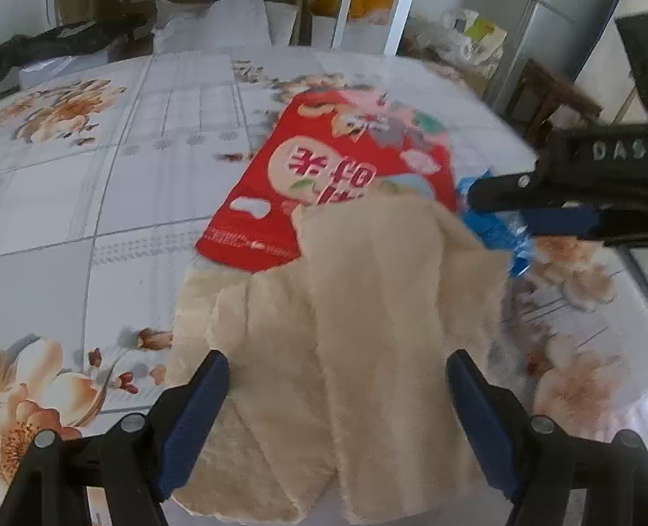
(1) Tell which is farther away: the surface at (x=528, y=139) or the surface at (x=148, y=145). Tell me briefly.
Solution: That's the surface at (x=528, y=139).
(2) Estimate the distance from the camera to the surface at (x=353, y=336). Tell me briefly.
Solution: About 11.5 centimetres.
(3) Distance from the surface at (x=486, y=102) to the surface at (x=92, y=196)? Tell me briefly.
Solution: ~187.7 centimetres
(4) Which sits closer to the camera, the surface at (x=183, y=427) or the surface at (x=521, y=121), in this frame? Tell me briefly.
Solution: It looks like the surface at (x=183, y=427) is nearer.
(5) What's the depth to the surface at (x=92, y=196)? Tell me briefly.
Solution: Somewhere near 16.8 centimetres.
